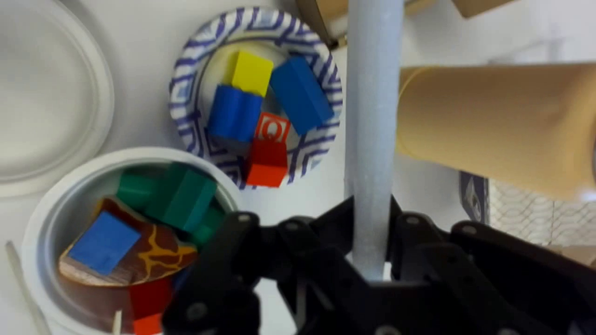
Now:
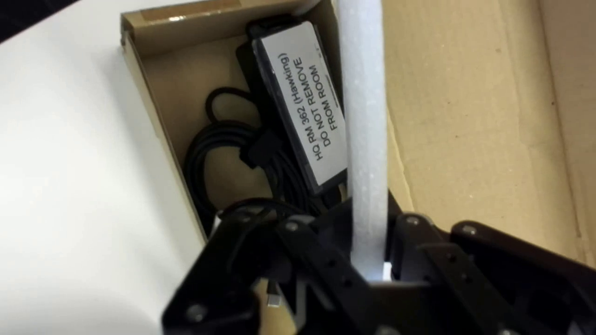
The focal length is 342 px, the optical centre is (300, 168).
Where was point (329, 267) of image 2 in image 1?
on the gripper
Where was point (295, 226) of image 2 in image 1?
on the gripper
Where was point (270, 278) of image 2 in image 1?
on the gripper
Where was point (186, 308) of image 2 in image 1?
on the gripper
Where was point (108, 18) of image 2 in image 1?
out of view
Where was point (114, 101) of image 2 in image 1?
out of view
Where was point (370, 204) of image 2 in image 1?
moved
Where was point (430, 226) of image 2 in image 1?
on the gripper
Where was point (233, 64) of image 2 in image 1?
out of view
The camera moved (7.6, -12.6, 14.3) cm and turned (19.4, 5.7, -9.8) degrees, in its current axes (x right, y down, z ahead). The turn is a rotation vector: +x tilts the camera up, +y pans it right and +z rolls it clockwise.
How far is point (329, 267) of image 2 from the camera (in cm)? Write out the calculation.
In image 1: it moves with the camera, so can't triangulate
Estimated depth ≈ 10.1 cm
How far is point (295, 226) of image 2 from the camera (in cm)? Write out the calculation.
In image 1: it moves with the camera, so can't triangulate
Estimated depth ≈ 12.2 cm
